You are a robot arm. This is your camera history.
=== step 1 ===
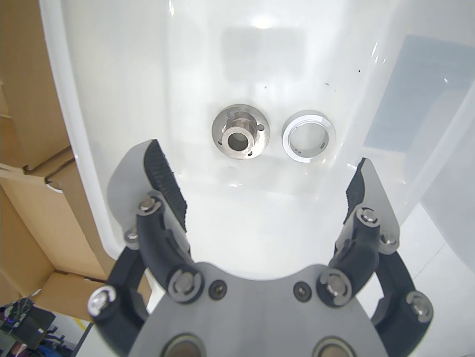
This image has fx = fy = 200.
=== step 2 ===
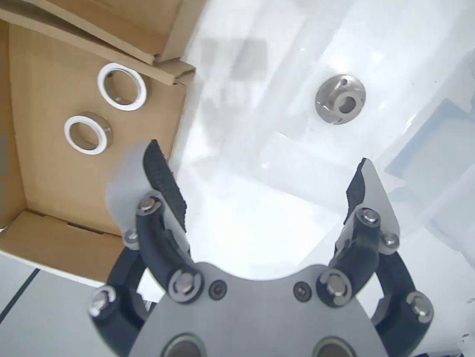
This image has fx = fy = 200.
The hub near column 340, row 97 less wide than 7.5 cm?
Yes.

